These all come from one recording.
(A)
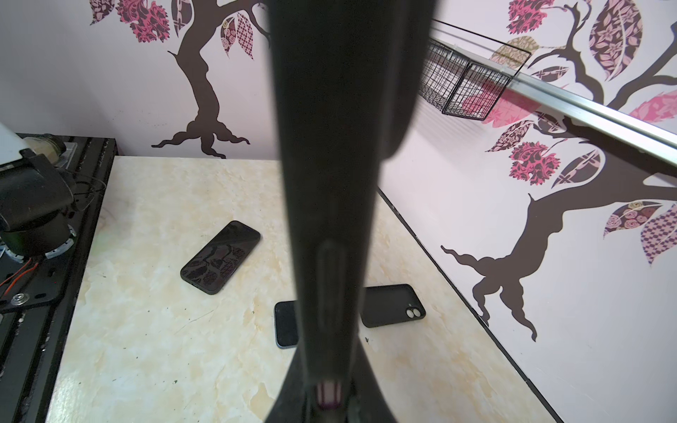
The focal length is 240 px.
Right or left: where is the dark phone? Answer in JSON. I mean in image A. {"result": "left"}
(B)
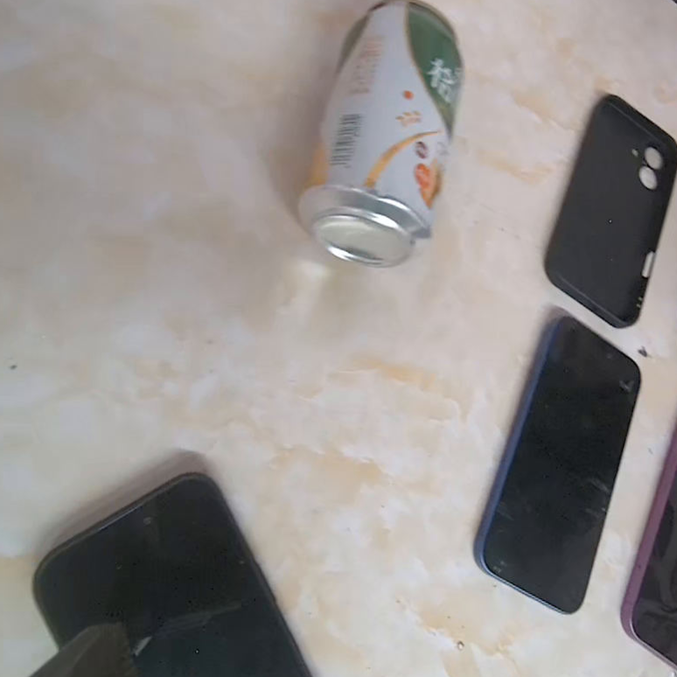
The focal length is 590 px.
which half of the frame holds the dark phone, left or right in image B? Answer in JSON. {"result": "right"}
